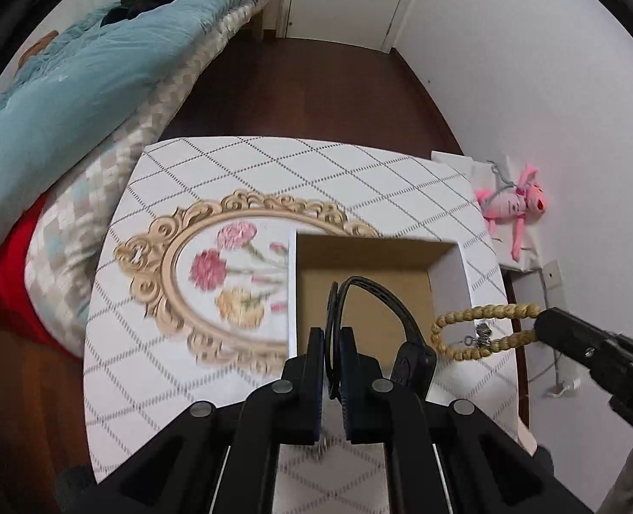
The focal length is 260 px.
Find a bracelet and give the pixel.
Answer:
(481, 328)

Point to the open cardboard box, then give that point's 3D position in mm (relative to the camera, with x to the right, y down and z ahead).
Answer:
[449,270], at (148, 15, 267)

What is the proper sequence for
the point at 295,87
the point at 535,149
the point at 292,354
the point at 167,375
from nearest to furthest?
the point at 292,354, the point at 167,375, the point at 535,149, the point at 295,87

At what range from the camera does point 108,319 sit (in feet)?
0.75

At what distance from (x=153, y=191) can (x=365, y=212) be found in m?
0.29

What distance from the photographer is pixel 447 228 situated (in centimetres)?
35.3

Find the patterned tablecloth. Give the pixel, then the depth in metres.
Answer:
(327, 167), 0.361 metres

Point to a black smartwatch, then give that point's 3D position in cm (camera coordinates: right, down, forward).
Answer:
(414,367), at (4.4, 5.0, 10.6)

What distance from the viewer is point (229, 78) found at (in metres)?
1.16

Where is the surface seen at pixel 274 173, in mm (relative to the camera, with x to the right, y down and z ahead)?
(-57, -114, 344)

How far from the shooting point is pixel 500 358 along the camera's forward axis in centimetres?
27.7

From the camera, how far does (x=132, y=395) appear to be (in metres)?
0.20

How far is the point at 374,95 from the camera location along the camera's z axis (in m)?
1.27

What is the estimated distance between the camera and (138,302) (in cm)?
24.4

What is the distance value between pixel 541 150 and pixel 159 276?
3.472 feet

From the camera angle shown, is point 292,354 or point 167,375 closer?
point 292,354

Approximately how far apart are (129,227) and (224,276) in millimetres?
155

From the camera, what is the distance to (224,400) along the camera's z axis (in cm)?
22.0

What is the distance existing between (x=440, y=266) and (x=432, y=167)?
214 mm

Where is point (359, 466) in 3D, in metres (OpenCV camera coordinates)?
(0.042, 0.217, 0.207)
